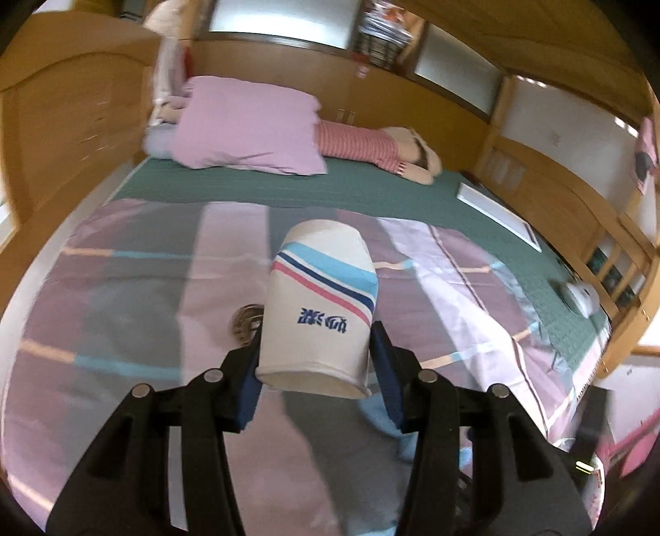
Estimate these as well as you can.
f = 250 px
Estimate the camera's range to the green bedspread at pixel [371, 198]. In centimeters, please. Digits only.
72.1
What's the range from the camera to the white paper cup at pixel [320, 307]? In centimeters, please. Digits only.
10.1
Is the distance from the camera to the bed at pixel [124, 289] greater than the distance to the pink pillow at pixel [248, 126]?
no
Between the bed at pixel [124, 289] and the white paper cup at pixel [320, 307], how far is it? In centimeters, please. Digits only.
33.6
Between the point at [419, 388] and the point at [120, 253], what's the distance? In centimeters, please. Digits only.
45.2
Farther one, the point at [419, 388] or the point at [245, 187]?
point at [245, 187]
